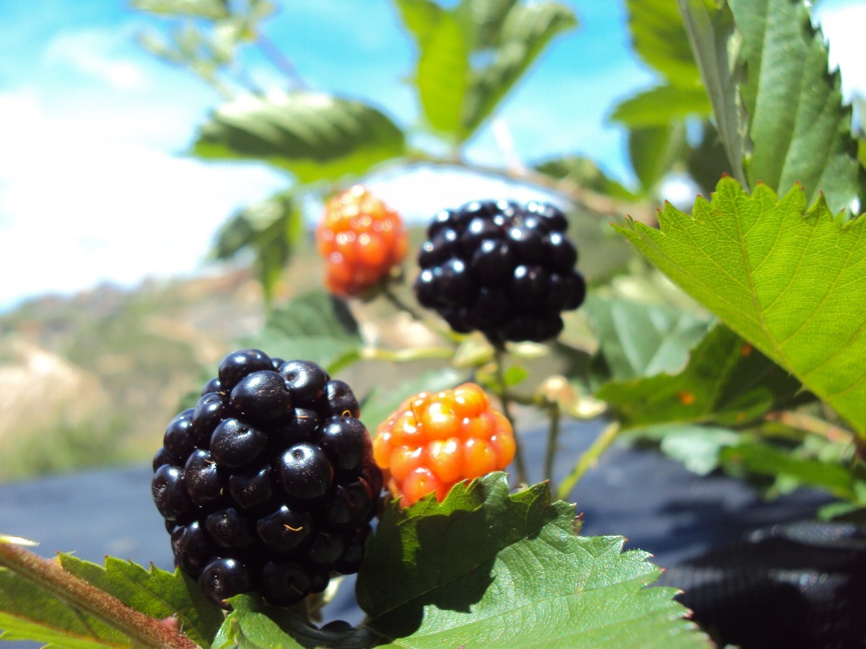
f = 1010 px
Find the distance between the orange berry with yellow highlights seen at <442, 442> and the camera. 4.3 inches.
Compute the depth of point <768, 5> in camera coordinates. 4.7 inches.
How much distance separates the camera from the ripe black blackberry seen at <267, 481>? 4.1 inches.
how far away is point <209, 420> from the camera in this shot 4.2 inches.
